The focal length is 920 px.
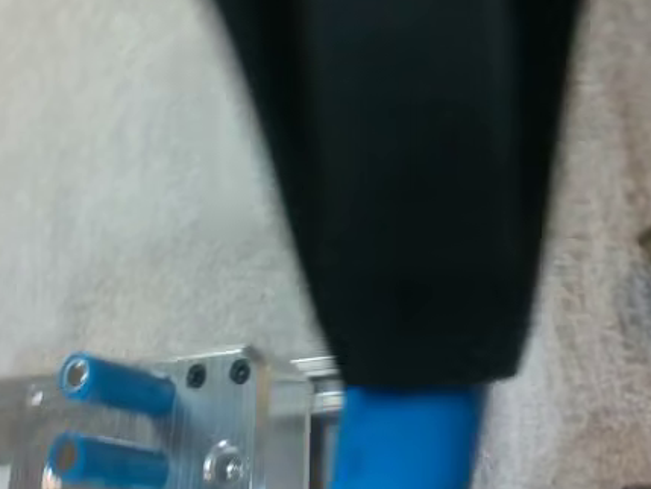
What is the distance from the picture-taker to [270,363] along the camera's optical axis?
0.37 metres

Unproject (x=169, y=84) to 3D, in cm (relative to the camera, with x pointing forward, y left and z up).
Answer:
(52.3, 8.8, 9.0)

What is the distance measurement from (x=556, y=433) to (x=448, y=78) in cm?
28.7

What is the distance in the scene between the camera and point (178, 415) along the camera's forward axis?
0.37 meters

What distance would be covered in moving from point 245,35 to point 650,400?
0.946 feet

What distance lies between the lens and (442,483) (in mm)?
116

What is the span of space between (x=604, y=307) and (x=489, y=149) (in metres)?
0.28

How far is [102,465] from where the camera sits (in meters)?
0.34

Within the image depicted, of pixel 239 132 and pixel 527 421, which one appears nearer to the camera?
pixel 527 421

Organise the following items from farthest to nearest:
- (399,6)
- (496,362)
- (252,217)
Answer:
(252,217) → (496,362) → (399,6)

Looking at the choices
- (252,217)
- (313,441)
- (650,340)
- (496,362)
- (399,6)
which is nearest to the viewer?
(399,6)

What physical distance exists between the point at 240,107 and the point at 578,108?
0.596 feet

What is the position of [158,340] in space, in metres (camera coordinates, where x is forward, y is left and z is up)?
(0.469, 0.085, -0.049)

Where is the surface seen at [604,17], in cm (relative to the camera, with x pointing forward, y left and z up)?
(39.0, -11.6, 9.4)

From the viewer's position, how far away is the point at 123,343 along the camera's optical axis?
0.48 meters

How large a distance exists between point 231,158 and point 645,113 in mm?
207

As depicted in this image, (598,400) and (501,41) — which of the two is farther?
(598,400)

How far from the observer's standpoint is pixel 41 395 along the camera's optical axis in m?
0.42

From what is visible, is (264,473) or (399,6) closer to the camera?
(399,6)

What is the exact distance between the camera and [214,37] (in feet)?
1.68

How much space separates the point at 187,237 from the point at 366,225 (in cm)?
39.4

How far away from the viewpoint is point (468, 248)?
0.316ft

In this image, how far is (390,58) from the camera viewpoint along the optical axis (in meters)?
0.08
